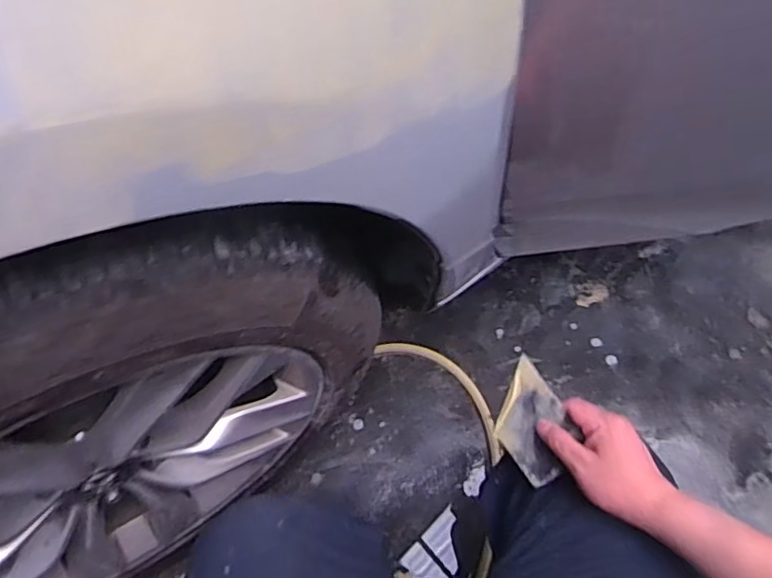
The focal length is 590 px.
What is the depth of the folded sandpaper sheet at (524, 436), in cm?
57.3
